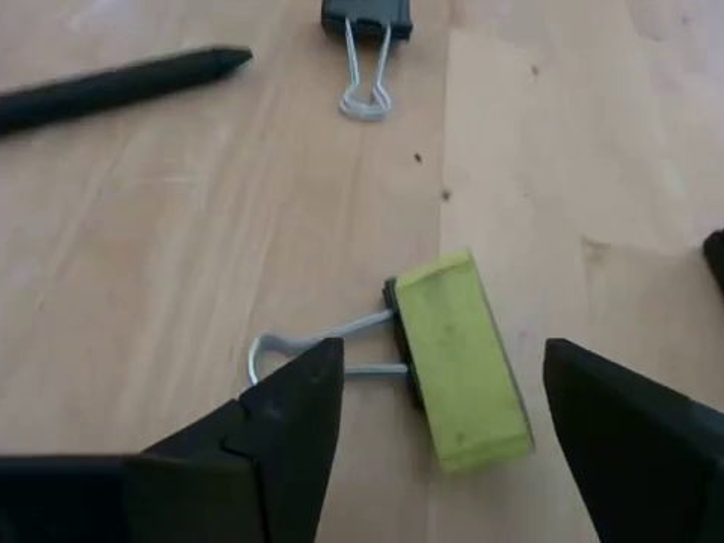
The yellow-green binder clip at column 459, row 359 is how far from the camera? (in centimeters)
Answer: 10.4 cm
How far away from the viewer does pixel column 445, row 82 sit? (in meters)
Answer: 0.181 m
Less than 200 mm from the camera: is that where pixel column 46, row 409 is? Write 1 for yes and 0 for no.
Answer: 1
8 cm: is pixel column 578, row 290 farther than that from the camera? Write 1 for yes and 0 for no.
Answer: 1
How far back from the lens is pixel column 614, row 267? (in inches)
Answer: 5.8 in
